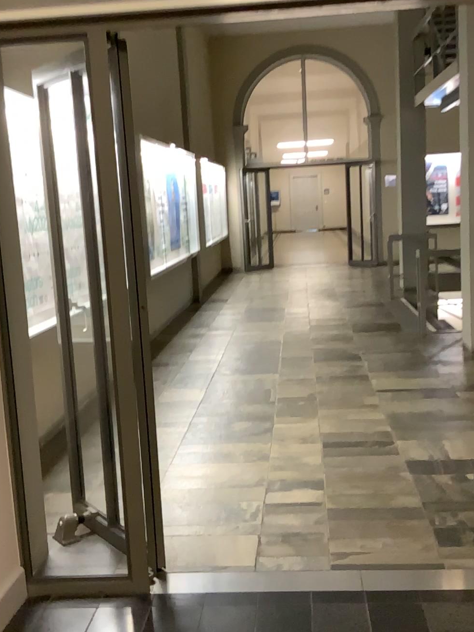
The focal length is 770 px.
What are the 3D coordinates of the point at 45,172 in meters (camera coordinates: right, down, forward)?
(-0.84, -0.63, 3.37)

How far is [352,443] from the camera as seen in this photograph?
4.55 meters

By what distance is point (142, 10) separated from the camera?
8.59 ft

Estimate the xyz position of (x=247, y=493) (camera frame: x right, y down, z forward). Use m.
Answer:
(0.05, 0.91, 3.93)

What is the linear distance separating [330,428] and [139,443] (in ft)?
6.72

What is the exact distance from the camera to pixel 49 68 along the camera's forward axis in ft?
11.3

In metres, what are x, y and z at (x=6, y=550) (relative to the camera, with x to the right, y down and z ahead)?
(-0.86, 0.87, 2.87)

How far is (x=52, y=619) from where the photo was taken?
281cm

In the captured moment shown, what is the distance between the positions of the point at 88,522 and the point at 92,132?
1.81m

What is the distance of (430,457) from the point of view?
166 inches

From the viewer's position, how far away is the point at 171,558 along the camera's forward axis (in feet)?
10.7

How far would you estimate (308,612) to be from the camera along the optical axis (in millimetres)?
2755

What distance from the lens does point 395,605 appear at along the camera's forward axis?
9.07ft

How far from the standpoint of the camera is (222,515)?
3.67 m
